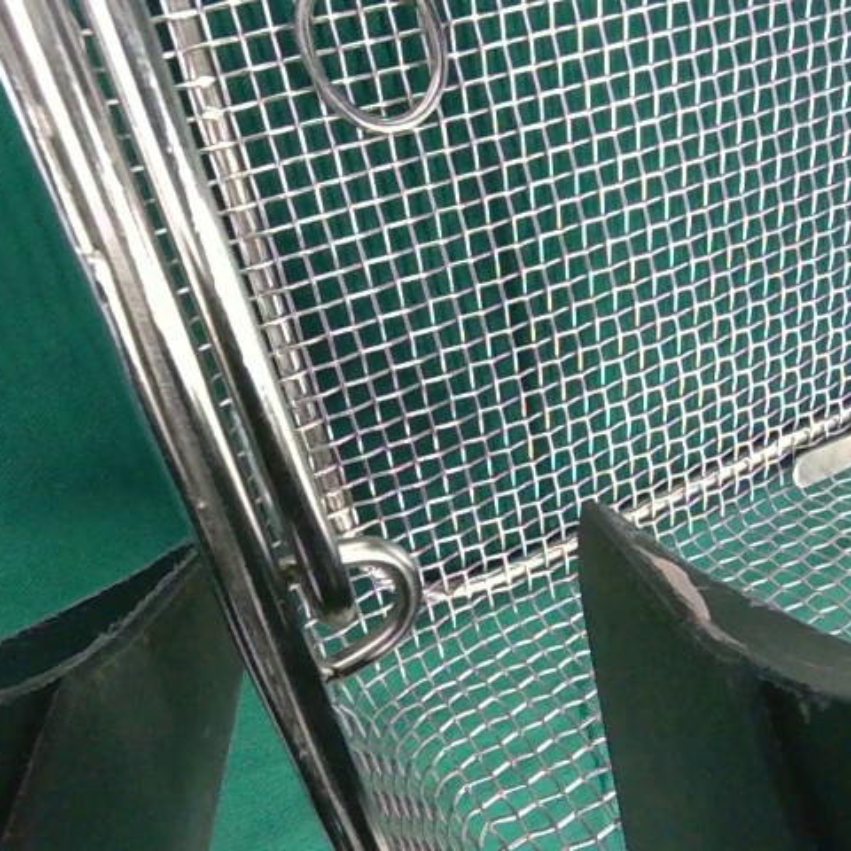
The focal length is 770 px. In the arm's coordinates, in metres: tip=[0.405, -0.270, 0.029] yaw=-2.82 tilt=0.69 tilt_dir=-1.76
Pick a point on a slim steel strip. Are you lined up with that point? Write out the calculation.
Slim steel strip: pixel (321, 757)
Going straight down, the gripper lands at: (395, 502)
Gap right in the picture ~ -0.032 m
Gap up in the picture ~ -0.008 m
Picture right, in the arm's axes = (cos(yaw), sin(yaw)) = (cos(-2.82), sin(-2.82)) = (-0.949, -0.316)
Picture up, in the arm's axes = (-sin(yaw), cos(yaw)) = (0.316, -0.949)
Move = gap right * picture right + gap up * picture up = -0.032 * (-0.949, -0.316) + (-0.008) * (0.316, -0.949) = (0.028, 0.018) m
Target = tip + move = (0.405, -0.270) + (0.028, 0.018) = (0.433, -0.252) m
Length of the move = sqrt(0.028**2 + 0.018**2) = 0.033 m
Lined up (within 0.02 m)? 0.033 >= 0.02, so no
